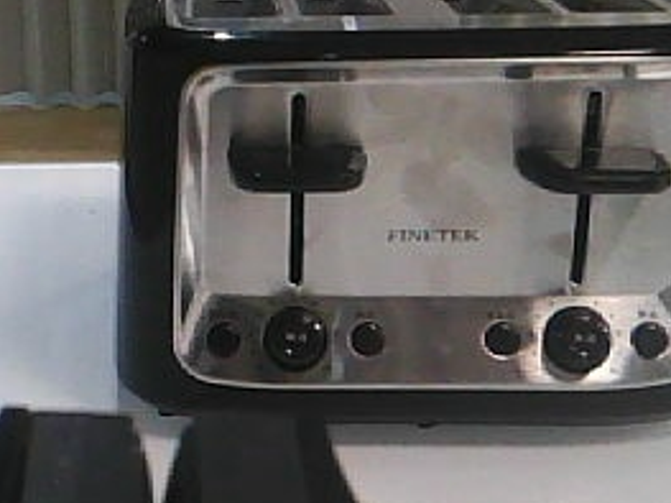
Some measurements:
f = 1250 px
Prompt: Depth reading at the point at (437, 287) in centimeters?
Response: 52.5 cm

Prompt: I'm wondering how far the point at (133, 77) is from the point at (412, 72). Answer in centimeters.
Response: 11.1 cm

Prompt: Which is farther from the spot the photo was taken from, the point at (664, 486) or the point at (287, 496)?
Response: The point at (664, 486)

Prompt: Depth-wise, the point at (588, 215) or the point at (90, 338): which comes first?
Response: The point at (588, 215)

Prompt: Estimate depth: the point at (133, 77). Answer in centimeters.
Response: 50.0 cm

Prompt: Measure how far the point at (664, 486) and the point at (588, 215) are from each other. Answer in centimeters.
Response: 11.1 cm

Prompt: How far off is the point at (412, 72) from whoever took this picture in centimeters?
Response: 49.1 cm

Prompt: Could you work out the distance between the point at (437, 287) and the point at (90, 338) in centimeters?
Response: 19.6 cm

